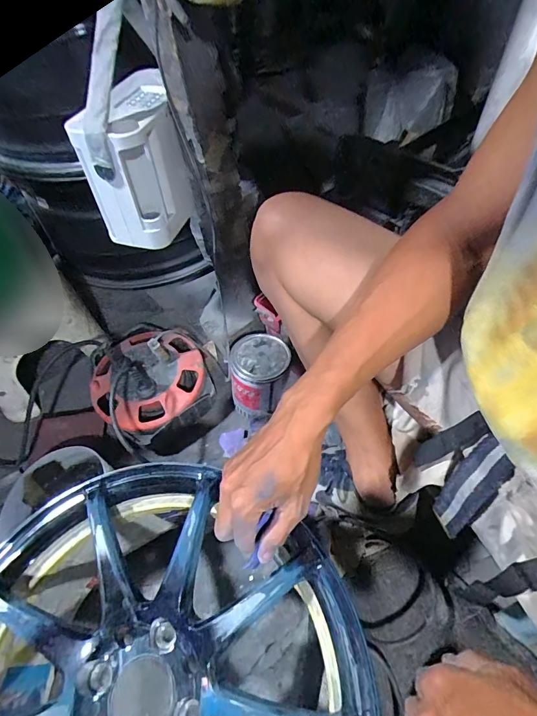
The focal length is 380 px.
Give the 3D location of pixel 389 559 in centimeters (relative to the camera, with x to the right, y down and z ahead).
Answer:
(17.8, 29.5, 56.0)

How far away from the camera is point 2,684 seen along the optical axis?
41.8 cm

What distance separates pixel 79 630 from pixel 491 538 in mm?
433

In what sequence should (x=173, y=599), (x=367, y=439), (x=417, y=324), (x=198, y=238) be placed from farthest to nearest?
(x=198, y=238)
(x=367, y=439)
(x=173, y=599)
(x=417, y=324)

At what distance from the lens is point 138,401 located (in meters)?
0.629

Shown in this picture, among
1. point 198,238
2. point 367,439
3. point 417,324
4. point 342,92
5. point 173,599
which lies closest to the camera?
point 417,324

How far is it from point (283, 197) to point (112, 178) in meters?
0.208

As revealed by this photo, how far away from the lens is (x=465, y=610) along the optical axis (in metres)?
0.519

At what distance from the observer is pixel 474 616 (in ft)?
1.685

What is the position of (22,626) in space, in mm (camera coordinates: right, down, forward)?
(-242, 264, 377)

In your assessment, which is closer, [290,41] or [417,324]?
[417,324]

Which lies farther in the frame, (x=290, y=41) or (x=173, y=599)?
(x=290, y=41)

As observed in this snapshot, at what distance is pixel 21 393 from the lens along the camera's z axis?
2.224ft

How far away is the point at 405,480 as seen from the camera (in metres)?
0.483

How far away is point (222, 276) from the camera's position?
0.664m

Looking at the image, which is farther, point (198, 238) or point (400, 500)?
point (198, 238)

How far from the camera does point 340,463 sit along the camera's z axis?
55.7 centimetres

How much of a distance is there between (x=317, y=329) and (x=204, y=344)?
15.86 inches

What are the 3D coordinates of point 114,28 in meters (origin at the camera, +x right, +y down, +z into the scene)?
(-0.145, -0.309, 0.359)

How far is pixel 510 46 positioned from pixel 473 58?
64.2 cm

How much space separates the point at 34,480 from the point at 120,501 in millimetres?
217

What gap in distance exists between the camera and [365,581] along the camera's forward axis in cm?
54.7

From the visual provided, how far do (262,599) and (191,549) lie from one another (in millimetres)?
91
